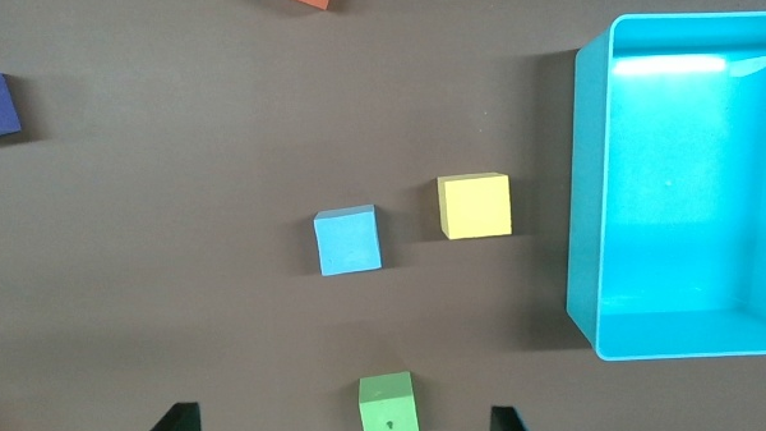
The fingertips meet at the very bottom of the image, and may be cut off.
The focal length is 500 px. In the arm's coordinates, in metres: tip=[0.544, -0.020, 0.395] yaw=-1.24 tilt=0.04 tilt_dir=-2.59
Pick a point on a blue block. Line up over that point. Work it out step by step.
Blue block: pixel (346, 232)
Going straight down, the gripper lands at: (364, 244)
Offset right in the image ≈ -0.018 m
Offset up in the image ≈ 0.012 m
Image right, in the arm's axes = (cos(yaw), sin(yaw)) = (cos(-1.24), sin(-1.24)) = (0.325, -0.946)
Image up, in the arm's axes = (-sin(yaw), cos(yaw)) = (0.946, 0.325)
Move = offset right × image right + offset up × image up = -0.018 × (0.325, -0.946) + 0.012 × (0.946, 0.325) = (0.006, 0.021) m
Target = tip + move = (0.544, -0.020) + (0.006, 0.021) = (0.550, 0.001) m
Length of the move = √(0.006² + 0.021²) = 0.022 m
Already lined up (within 0.02 m)? 0.022 ≥ 0.02, so no
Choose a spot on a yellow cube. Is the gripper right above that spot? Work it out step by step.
Yellow cube: pixel (474, 200)
Going straight down, the gripper lands at: (364, 244)
Offset right in the image ≈ 0.109 m
Offset up in the image ≈ 0.042 m
Image right, in the arm's axes = (cos(yaw), sin(yaw)) = (cos(-1.24), sin(-1.24)) = (0.325, -0.946)
Image up, in the arm's axes = (-sin(yaw), cos(yaw)) = (0.946, 0.325)
Move = offset right × image right + offset up × image up = 0.109 × (0.325, -0.946) + 0.042 × (0.946, 0.325) = (0.075, -0.089) m
Target = tip + move = (0.544, -0.020) + (0.075, -0.089) = (0.619, -0.109) m
Length of the move = √(0.075² + (-0.089)²) = 0.116 m
Lined up (within 0.02 m)? 0.116 ≥ 0.02, so no
